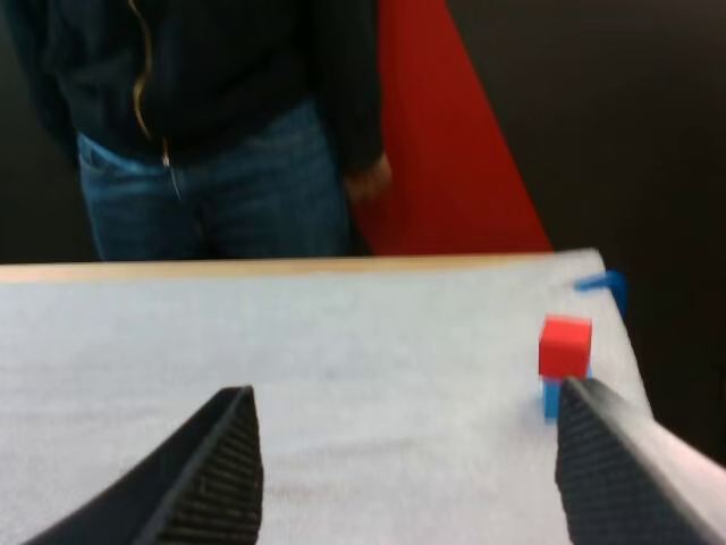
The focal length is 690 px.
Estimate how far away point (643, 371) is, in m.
1.227
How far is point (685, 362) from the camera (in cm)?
120.8
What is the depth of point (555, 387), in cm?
58.8
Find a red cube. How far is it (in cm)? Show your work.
Pixel: (565, 341)
Edges: (540, 346), (590, 350)
Span in the image = sqrt((590 - 540)^2 + (350 - 346)^2) = 50 px
Physical span ≈ 3.9 cm
Distance from the camera = focal length * physical span / span in the image = 690 * 3.9 / 50 = 53.8 cm
